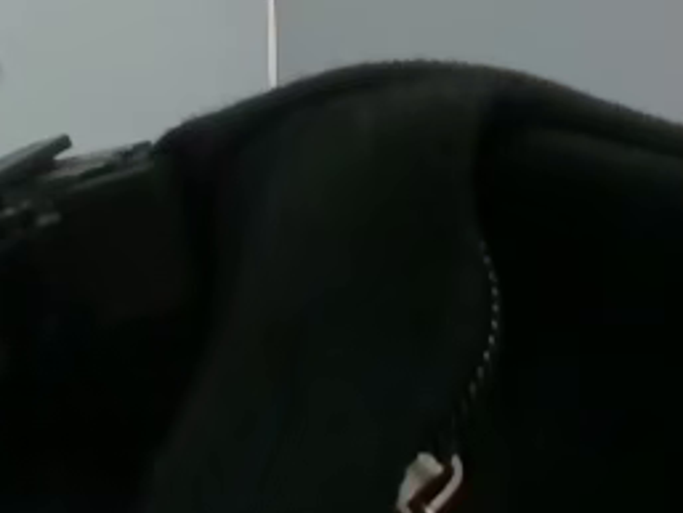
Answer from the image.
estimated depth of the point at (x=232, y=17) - 876mm
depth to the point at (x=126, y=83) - 835mm
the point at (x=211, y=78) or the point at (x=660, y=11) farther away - The point at (x=211, y=78)
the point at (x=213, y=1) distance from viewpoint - 871mm
